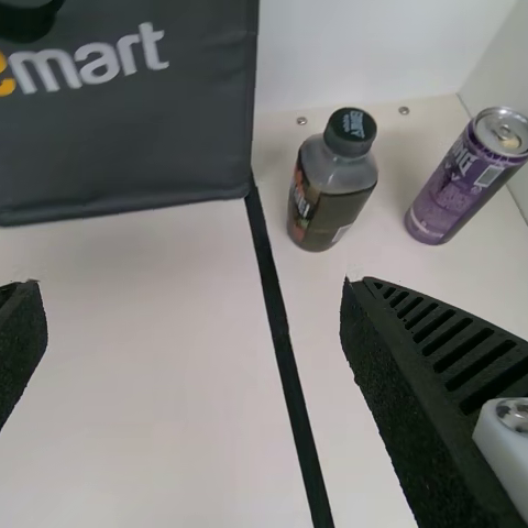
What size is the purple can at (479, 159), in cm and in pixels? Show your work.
Physical size ≈ 15.4 cm
Endpoints: (410, 233), (522, 115)
Size in pixels = √((522 − 410)² + (233 − 115)²) = 163 px
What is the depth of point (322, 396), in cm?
40.9
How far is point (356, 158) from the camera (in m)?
0.354
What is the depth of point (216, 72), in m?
0.356
